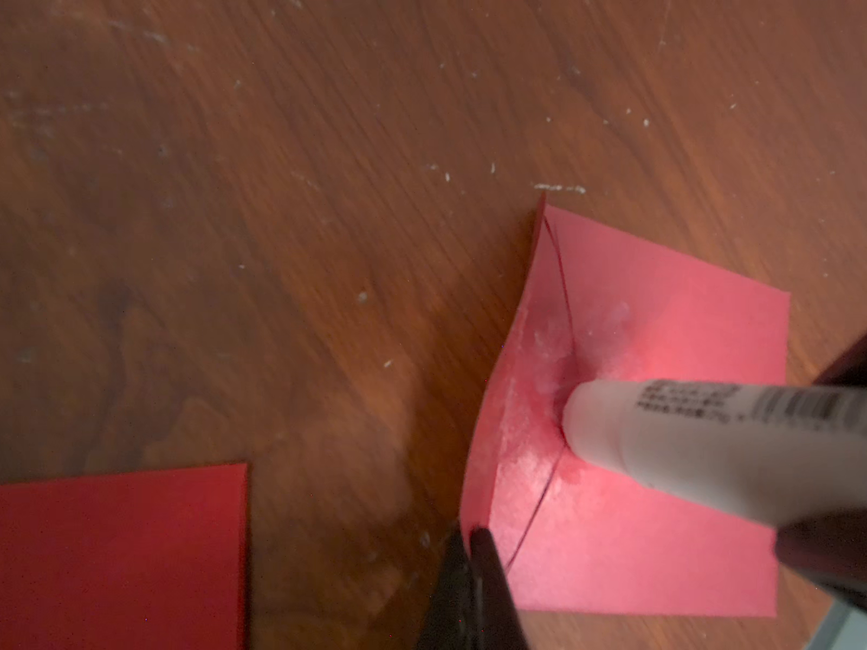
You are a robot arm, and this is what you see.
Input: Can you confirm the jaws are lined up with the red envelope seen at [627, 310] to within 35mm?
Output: No
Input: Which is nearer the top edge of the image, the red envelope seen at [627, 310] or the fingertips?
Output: The red envelope seen at [627, 310]
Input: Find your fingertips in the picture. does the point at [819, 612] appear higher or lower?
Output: Lower
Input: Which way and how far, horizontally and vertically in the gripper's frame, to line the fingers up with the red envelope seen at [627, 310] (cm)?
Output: right: 4.9, up: 4.2
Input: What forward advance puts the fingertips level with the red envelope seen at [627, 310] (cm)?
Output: 4.5
